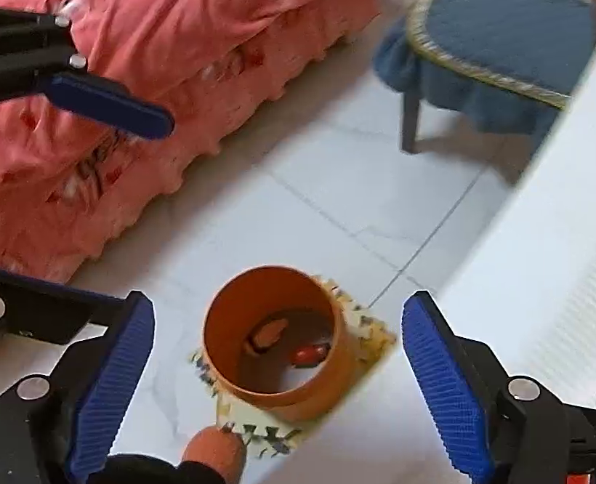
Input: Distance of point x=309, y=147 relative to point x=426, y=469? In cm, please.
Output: 108.3cm
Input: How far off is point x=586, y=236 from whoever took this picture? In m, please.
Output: 0.274m
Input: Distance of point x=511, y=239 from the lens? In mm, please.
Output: 285mm
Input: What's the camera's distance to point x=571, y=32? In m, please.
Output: 0.752m
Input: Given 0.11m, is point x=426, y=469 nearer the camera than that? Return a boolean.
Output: false
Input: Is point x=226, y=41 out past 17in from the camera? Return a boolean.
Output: true
